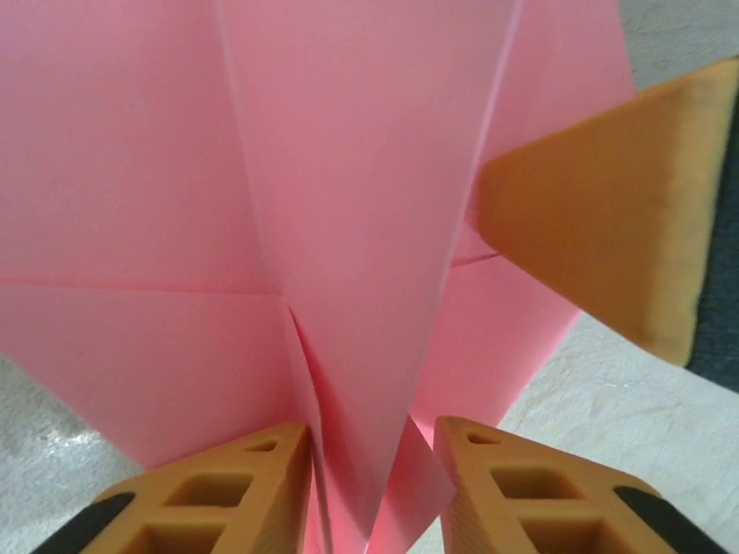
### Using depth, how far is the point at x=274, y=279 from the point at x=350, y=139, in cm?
I'd say 3cm.

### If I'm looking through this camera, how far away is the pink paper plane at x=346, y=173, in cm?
About 8cm from the camera.

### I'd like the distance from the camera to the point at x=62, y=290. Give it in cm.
Approximately 8cm.

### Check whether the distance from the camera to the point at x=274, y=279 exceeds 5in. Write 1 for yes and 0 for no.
0

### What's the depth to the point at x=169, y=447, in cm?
Looks like 9cm.

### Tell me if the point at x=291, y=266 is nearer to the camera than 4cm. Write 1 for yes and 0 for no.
0

